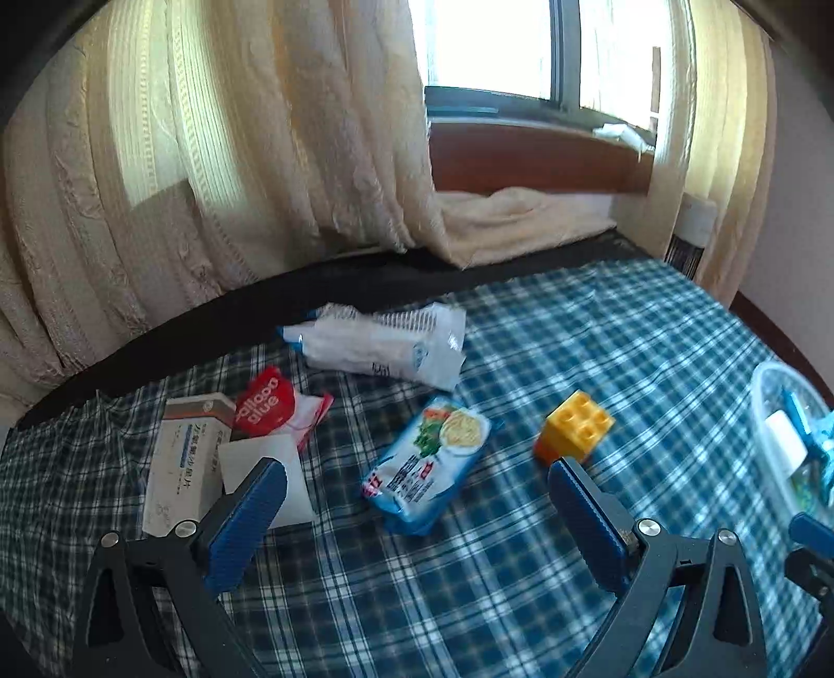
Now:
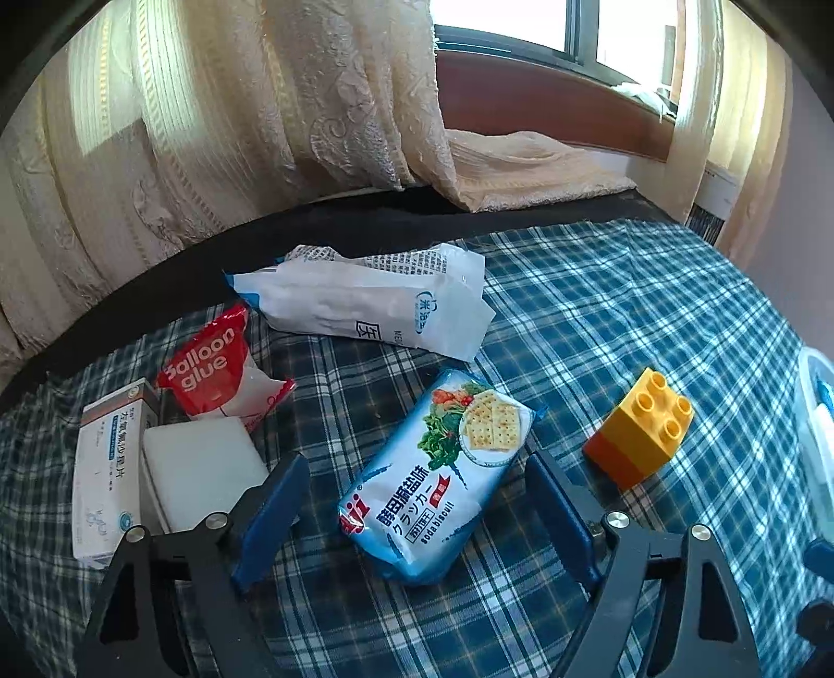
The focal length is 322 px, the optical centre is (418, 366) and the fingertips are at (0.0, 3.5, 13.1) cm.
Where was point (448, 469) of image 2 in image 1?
[432, 457]
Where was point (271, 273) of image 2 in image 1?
[310, 327]
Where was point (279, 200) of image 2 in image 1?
[303, 257]
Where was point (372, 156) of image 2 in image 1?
[381, 230]
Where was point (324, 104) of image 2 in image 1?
[342, 189]
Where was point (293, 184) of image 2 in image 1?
[316, 246]
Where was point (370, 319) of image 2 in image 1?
[382, 362]
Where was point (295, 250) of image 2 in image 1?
[326, 308]
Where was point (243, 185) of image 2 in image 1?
[274, 245]
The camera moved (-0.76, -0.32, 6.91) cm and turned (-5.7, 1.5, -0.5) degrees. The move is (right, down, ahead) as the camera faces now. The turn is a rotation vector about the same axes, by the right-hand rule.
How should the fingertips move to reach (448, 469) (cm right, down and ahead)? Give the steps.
Match in image 1: (432, 457)
Lens distortion: small
With the camera's turn undone = (432, 457) rotated by (5.7, -1.5, 0.5) degrees = (423, 423)
Disparity in y = 423 − 469 = -46 px
Pixels from centre = 423 − 366 = 57 px
Depth = (focal length × move down − pixels from centre × move ahead) ÷ disparity = (322 × (-0.32) − 57 × 6.91) ÷ (-46) = (-103.04 − 393.87) ÷ (-46) = -496.91 ÷ (-46) = 10.8 cm
Right of the camera ≈ 1.1 cm
Down from the camera ≈ 3.6 cm
From the fingertips = (right, down, depth) − fingertips = (1.1, 3.6, 10.8) − (0.0, 3.5, 13.1) = (1.1, 0.1, -2.3) cm
If I closed now, would that point be between the fingertips? yes
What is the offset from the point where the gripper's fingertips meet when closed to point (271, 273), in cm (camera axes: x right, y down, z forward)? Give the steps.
Match in image 1: (310, 327)
Lens distortion: too large to triangulate
Depth by eye ≈ 14.9 cm
Right of the camera ≈ -7.6 cm
Down from the camera ≈ -4.8 cm
From the fingertips = (right, down, depth) − fingertips = (-7.6, -4.8, 14.9) − (0.0, 3.5, 13.1) = (-7.6, -8.3, 1.8) cm
If I closed now, would that point be between the fingertips? no
